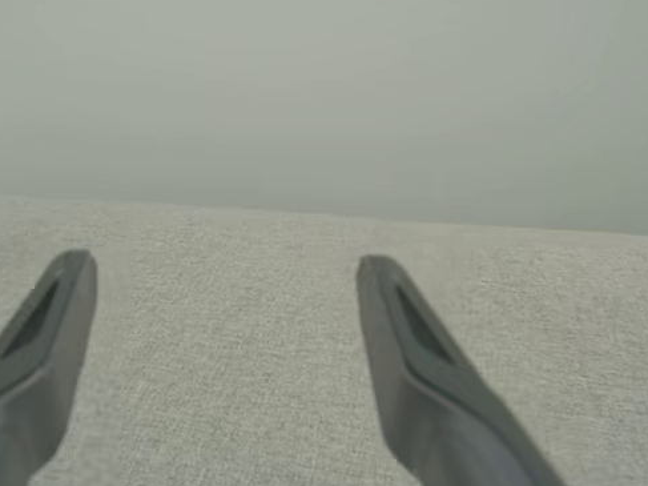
### Let me know the depth of point (335, 484). [millimetres] Format: JSON
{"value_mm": 256}

### what's the gap in depth from point (258, 409) to point (59, 171)
[millimetres] Format: JSON
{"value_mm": 459}

### How far is point (450, 17) from me, looking through this camera (millimetres)? Format: JSON
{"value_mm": 575}

### Checking: how far is point (335, 484) from point (639, 55) (millimetres)? Format: JSON
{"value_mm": 466}

### Distance from camera: which is greater, point (309, 462) or point (261, 270)? Format: JSON
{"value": "point (261, 270)"}

### does the camera sit more than 1000 mm from point (639, 55)
Format: JSON
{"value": false}

### Length of the straight line joining point (258, 409) and point (59, 171) (millimetres)? Format: JSON
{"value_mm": 565}

